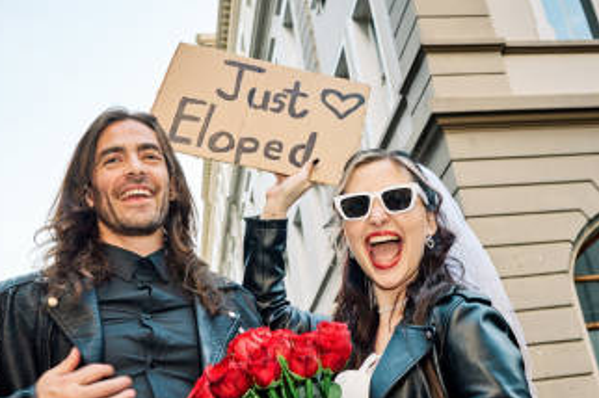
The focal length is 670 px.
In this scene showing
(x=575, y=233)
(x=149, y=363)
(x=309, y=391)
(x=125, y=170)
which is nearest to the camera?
(x=309, y=391)

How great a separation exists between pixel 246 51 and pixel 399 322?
19.3 metres

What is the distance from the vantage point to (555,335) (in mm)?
6645

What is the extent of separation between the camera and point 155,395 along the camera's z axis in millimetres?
1994

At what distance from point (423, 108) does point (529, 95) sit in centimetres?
113

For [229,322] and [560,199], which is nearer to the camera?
[229,322]

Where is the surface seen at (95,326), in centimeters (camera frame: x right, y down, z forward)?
(-65, 41, 207)

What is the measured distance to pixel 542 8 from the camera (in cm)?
853

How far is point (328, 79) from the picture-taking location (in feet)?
11.1

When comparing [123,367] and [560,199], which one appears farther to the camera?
[560,199]

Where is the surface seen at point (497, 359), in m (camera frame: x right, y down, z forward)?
(0.55, 0.45, 1.89)

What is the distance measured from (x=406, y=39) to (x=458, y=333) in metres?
6.84

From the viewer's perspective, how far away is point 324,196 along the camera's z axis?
13256 millimetres

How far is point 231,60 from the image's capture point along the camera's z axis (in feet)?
11.1

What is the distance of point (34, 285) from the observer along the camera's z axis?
2216 mm

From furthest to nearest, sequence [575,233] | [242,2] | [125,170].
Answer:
[242,2] > [575,233] > [125,170]

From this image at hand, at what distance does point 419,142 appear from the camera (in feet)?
25.5

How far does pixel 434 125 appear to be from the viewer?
7.43 m

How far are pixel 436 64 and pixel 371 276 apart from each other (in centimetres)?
565

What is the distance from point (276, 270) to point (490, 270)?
2.89ft

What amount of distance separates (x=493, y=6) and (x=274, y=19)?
9942mm

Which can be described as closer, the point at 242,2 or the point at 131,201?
the point at 131,201

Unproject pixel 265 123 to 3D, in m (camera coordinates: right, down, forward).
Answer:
(-0.17, -0.37, 3.30)
